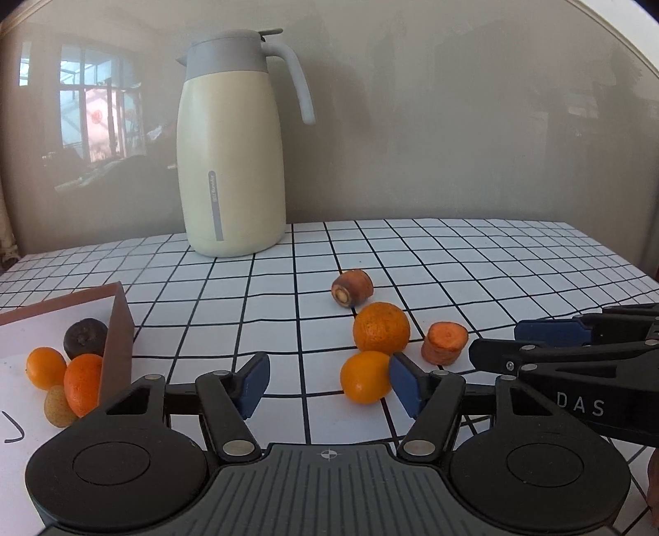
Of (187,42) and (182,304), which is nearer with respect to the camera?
(182,304)

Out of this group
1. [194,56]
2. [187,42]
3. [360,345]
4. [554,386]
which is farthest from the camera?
[187,42]

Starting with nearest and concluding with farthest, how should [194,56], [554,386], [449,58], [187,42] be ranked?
[554,386]
[194,56]
[187,42]
[449,58]

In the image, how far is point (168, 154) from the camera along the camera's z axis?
15.93 inches

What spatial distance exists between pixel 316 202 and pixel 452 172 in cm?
23.9

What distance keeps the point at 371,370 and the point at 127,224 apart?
19.41 inches

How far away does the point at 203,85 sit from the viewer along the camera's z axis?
260 mm

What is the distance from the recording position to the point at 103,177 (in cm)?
40.0

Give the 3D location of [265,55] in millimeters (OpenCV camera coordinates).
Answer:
(-75, -268, 281)

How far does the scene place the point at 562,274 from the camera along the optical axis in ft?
1.037

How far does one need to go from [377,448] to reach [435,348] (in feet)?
0.466

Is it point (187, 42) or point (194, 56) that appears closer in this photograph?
point (194, 56)

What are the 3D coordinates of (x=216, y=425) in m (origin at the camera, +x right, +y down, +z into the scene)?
(-0.028, 0.035, 0.068)

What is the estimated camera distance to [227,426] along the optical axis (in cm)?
6.9

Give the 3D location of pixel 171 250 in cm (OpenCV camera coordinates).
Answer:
(-21.3, -4.7, 37.8)

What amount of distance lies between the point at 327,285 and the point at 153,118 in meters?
0.384

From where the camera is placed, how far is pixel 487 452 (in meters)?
0.055

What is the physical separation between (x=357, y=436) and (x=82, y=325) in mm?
219

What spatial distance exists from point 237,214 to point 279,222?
0.064m

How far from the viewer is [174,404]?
0.274 feet

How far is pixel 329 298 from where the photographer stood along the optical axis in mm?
280

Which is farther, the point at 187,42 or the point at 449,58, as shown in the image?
the point at 449,58

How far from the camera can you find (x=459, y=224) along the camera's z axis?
0.456 m
